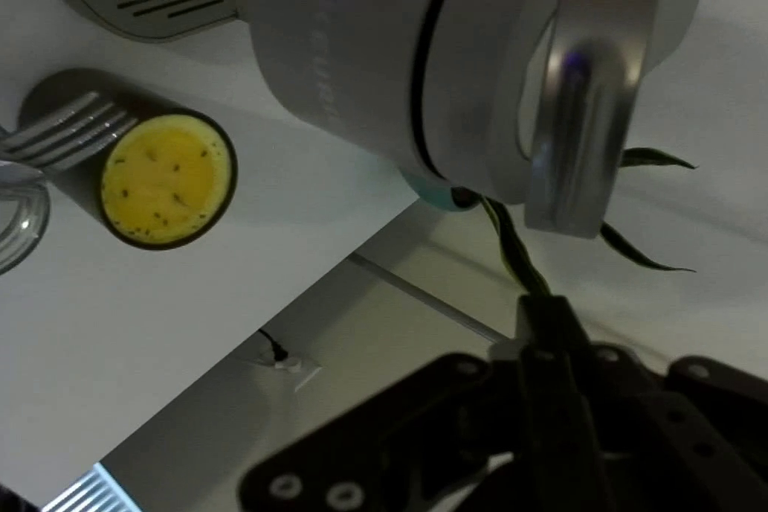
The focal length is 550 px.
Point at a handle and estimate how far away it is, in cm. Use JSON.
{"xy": [600, 27], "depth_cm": 15.0}
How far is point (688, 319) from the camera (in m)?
1.04
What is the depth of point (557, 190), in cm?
17.4
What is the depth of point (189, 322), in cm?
54.9
